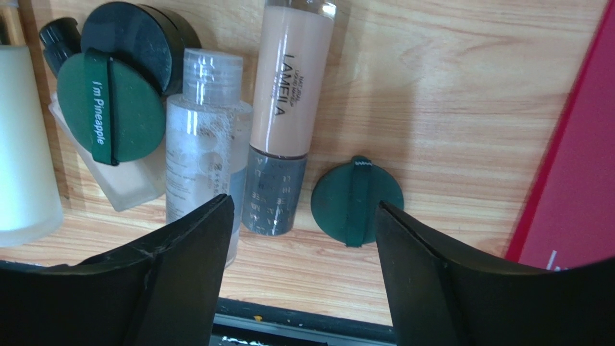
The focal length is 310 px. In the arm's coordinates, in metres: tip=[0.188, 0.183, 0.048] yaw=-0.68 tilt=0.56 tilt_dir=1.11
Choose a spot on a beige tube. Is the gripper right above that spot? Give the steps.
Beige tube: at (289, 101)
Where the gripper would land: (310, 180)
Offset right in the picture ≈ -0.006 m
Offset up in the picture ≈ 0.050 m
Picture right, in the arm's axes = (cos(yaw), sin(yaw)) = (cos(-0.68), sin(-0.68)) = (0.778, -0.629)
Picture up, in the arm's axes = (-sin(yaw), cos(yaw)) = (0.629, 0.778)
Move = offset right × picture right + offset up × picture up = -0.006 × (0.778, -0.629) + 0.050 × (0.629, 0.778) = (0.027, 0.043) m
New position = tip + move = (0.188, 0.183) + (0.027, 0.043) = (0.215, 0.226) m
Length of the move = √(0.027² + 0.043²) = 0.051 m
Lined up (within 0.02 m)? 0.051 ≥ 0.02, so no
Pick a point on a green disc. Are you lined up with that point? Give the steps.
Green disc: at (108, 108)
Where the gripper would land: (310, 180)
Offset right in the picture ≈ -0.085 m
Offset up in the picture ≈ 0.048 m
Picture right, in the arm's axes = (cos(yaw), sin(yaw)) = (cos(-0.68), sin(-0.68)) = (0.778, -0.629)
Picture up, in the arm's axes = (-sin(yaw), cos(yaw)) = (0.629, 0.778)
Move = offset right × picture right + offset up × picture up = -0.085 × (0.778, -0.629) + 0.048 × (0.629, 0.778) = (-0.036, 0.091) m
New position = tip + move = (0.188, 0.183) + (-0.036, 0.091) = (0.152, 0.274) m
Length of the move = √((-0.036)² + 0.091²) = 0.098 m
Lined up (within 0.02 m)? 0.098 ≥ 0.02, so no
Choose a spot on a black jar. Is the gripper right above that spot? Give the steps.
Black jar: at (144, 32)
Where the gripper would land: (310, 180)
Offset right in the picture ≈ -0.067 m
Offset up in the picture ≈ 0.080 m
Picture right, in the arm's axes = (cos(yaw), sin(yaw)) = (cos(-0.68), sin(-0.68)) = (0.778, -0.629)
Picture up, in the arm's axes = (-sin(yaw), cos(yaw)) = (0.629, 0.778)
Move = offset right × picture right + offset up × picture up = -0.067 × (0.778, -0.629) + 0.080 × (0.629, 0.778) = (-0.002, 0.104) m
New position = tip + move = (0.188, 0.183) + (-0.002, 0.104) = (0.186, 0.287) m
Length of the move = √((-0.002)² + 0.104²) = 0.104 m
Lined up (within 0.02 m)? 0.104 ≥ 0.02, so no
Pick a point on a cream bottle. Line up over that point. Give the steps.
Cream bottle: at (22, 144)
Where the gripper would land: (310, 180)
Offset right in the picture ≈ -0.158 m
Offset up in the picture ≈ 0.025 m
Picture right, in the arm's axes = (cos(yaw), sin(yaw)) = (cos(-0.68), sin(-0.68)) = (0.778, -0.629)
Picture up, in the arm's axes = (-sin(yaw), cos(yaw)) = (0.629, 0.778)
Move = offset right × picture right + offset up × picture up = -0.158 × (0.778, -0.629) + 0.025 × (0.629, 0.778) = (-0.107, 0.119) m
New position = tip + move = (0.188, 0.183) + (-0.107, 0.119) = (0.081, 0.302) m
Length of the move = √((-0.107)² + 0.119²) = 0.160 m
Lined up to begin with (within 0.02 m)? 0.160 ≥ 0.02, so no
